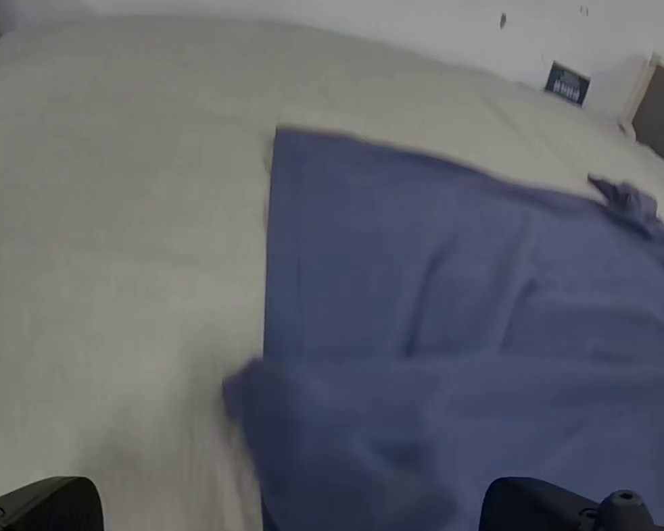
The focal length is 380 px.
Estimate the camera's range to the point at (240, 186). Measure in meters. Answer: I'd estimate 0.281 meters.
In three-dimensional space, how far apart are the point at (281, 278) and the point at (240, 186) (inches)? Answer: It comes to 3.8 inches.
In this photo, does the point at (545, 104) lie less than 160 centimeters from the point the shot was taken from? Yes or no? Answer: Yes.
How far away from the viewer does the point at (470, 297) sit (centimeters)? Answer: Somewhere near 23.5 centimeters.
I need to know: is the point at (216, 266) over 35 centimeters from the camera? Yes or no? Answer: No.
